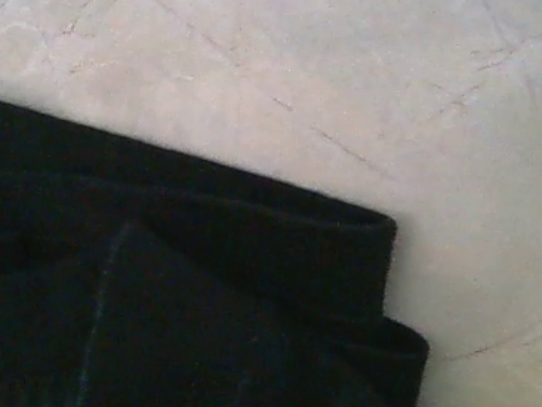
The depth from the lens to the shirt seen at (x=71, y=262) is 11.9 centimetres.
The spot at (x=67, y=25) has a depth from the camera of 11.6 centimetres.
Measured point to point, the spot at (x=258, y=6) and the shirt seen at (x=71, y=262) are 6.3 centimetres apart.
